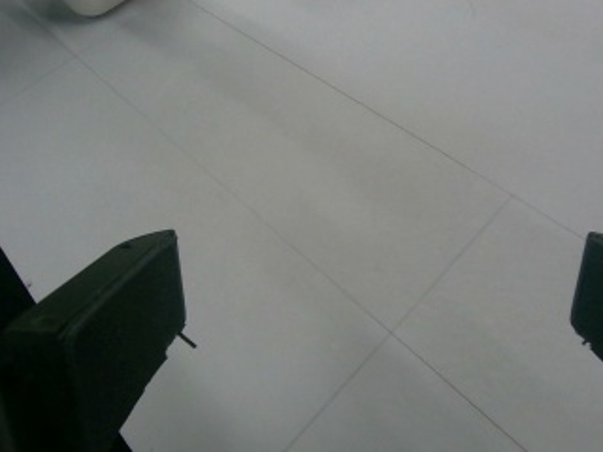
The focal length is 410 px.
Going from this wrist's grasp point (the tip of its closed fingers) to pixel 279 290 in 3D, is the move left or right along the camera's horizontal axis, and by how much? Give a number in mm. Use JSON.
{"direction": "left", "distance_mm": 29}

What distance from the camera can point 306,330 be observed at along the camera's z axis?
186 mm

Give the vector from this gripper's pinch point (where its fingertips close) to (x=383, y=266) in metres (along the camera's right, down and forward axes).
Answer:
(0.020, 0.013, 0.082)

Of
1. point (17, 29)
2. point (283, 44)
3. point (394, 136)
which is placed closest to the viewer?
point (394, 136)

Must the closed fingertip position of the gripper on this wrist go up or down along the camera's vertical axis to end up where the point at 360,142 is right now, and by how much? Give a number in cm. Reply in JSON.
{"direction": "up", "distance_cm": 5.4}

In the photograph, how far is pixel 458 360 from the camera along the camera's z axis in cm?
16.6

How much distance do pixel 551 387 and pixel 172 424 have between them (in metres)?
0.157

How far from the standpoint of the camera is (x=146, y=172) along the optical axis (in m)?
0.250

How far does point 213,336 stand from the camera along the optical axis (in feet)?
0.637

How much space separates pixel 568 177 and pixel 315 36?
0.184 m

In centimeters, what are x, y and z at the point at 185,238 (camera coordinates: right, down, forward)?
(-6.1, 0.6, 22.3)

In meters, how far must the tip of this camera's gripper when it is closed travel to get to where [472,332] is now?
0.090

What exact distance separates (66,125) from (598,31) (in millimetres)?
344

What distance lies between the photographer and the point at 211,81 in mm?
277

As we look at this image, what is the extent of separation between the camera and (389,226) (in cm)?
20.2

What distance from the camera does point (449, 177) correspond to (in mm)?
208

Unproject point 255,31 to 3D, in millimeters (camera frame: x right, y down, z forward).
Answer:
(-32, -139, 295)

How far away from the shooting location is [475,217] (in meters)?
0.195

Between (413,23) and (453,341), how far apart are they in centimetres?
21.1

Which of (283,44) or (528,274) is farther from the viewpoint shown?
(283,44)

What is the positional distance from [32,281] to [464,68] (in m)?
0.272

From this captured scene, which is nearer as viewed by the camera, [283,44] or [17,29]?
[283,44]

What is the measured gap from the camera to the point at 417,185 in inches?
8.26

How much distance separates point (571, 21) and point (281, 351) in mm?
266

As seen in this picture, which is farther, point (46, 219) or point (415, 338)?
point (46, 219)

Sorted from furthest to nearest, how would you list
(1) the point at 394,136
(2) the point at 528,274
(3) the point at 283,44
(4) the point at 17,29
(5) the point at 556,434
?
(4) the point at 17,29 > (3) the point at 283,44 > (1) the point at 394,136 > (2) the point at 528,274 > (5) the point at 556,434

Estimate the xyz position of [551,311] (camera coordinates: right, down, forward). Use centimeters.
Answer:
(10.8, 3.7, 16.7)
